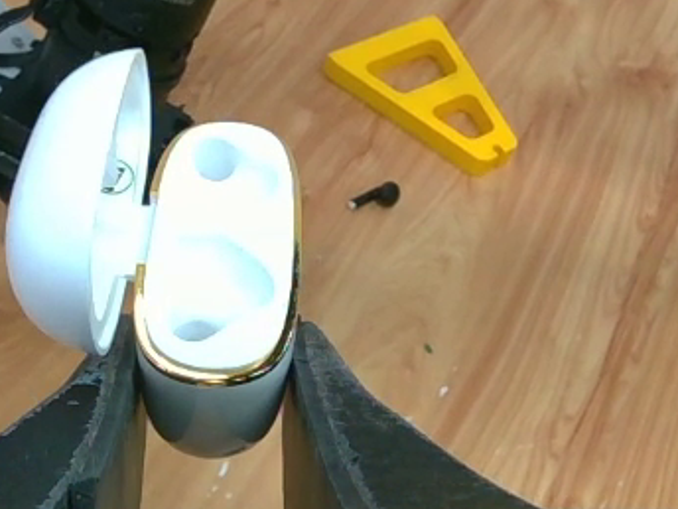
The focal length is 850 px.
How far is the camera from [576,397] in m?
0.481

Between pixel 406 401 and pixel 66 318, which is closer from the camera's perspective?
pixel 66 318

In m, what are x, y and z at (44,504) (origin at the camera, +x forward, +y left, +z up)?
(0.071, 0.025, -0.022)

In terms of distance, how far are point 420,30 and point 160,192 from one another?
0.507 m

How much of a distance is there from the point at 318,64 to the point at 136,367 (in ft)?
1.635

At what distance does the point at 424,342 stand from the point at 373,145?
0.473ft

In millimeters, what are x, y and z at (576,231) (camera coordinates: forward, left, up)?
(549, -144, 14)

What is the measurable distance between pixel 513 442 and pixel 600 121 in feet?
0.859

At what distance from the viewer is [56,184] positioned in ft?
0.345

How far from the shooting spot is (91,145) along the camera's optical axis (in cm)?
11.0

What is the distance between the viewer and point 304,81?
1.898 feet

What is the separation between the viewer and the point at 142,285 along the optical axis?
4.58 inches

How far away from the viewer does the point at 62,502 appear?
0.072 meters

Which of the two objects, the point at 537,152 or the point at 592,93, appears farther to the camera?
the point at 592,93

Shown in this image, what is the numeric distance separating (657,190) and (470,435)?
23.4cm

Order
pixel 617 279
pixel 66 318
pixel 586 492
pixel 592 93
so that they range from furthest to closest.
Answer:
pixel 592 93 → pixel 617 279 → pixel 586 492 → pixel 66 318

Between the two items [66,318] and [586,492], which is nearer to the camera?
[66,318]

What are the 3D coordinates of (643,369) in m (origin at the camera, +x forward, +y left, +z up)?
(0.500, -0.167, -0.064)

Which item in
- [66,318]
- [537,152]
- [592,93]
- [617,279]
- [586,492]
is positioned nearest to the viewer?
[66,318]

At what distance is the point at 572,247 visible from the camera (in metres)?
0.541

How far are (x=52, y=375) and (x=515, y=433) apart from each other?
0.241 meters

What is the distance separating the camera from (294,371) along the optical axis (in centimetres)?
11.9

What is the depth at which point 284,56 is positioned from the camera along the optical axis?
1.931ft
